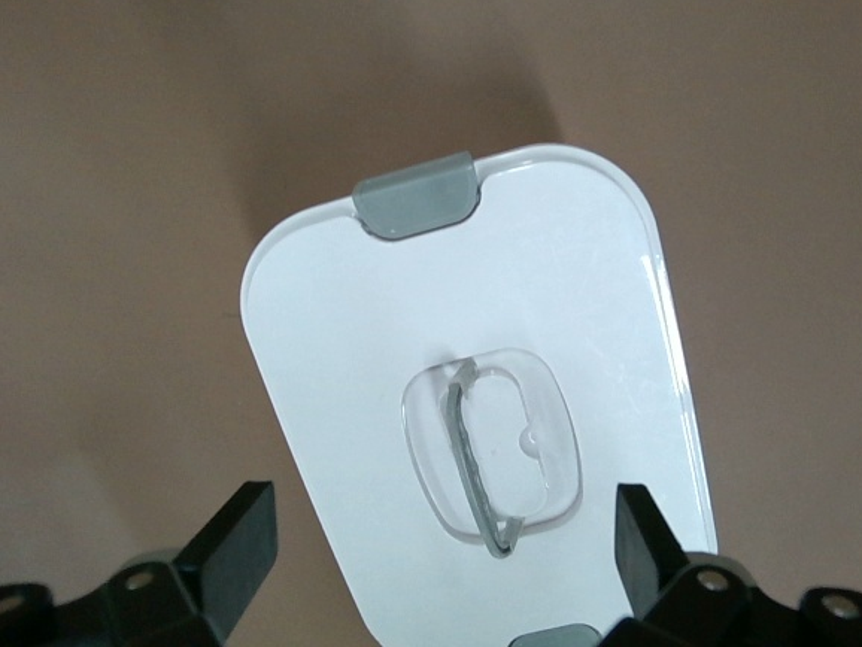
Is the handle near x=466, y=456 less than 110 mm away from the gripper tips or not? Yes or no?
no
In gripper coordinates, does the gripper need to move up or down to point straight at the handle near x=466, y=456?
down
